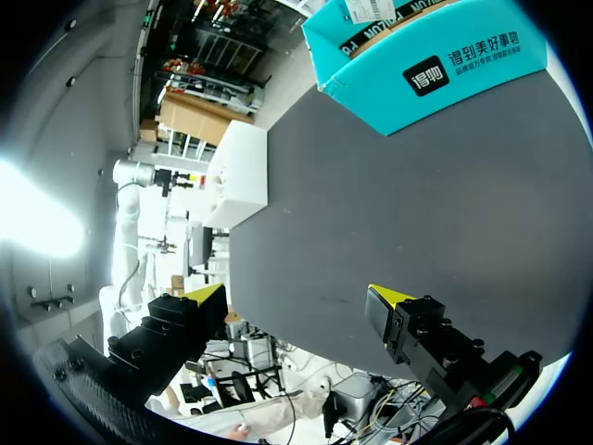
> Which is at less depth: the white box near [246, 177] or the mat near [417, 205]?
The mat.
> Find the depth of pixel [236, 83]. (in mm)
2838 millimetres.
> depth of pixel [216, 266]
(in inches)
147.3 inches.
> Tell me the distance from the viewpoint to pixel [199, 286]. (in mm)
3399 millimetres.
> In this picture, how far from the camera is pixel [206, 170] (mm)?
4760 millimetres.
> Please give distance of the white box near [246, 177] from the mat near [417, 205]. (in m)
0.482 metres.
